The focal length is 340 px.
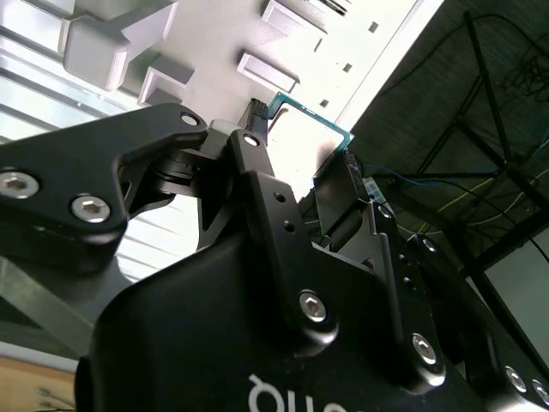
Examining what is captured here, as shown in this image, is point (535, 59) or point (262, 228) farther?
point (535, 59)

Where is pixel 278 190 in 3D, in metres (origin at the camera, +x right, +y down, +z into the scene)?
(0.002, -0.004, 0.093)

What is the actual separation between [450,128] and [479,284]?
56.4cm

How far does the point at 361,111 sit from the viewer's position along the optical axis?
1.140 ft

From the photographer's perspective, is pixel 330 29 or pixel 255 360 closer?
pixel 255 360

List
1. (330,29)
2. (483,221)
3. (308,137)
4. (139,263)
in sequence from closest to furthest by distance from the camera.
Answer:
(308,137) < (330,29) < (139,263) < (483,221)

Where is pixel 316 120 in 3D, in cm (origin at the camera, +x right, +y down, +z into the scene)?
(1.8, -3.6, 14.4)

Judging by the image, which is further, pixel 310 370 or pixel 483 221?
pixel 483 221

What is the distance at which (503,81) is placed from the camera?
1139mm

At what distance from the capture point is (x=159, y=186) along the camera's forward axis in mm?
107

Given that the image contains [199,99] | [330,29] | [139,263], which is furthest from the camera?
[139,263]

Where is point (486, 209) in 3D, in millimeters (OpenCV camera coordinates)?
(924, 22, 1455)

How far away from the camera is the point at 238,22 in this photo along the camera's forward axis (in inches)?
11.50

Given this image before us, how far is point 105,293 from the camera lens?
6.7 centimetres

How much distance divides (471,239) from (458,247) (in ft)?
0.89

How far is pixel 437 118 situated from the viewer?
121.7cm

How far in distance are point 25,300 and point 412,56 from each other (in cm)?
124.7

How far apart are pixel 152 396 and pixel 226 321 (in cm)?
1.9

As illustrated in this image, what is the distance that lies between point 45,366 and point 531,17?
176.0 centimetres

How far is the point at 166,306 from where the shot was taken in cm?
6.1

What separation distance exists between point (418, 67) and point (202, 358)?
1259mm

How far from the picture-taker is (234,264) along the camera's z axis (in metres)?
0.08

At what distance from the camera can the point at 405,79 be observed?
1135mm
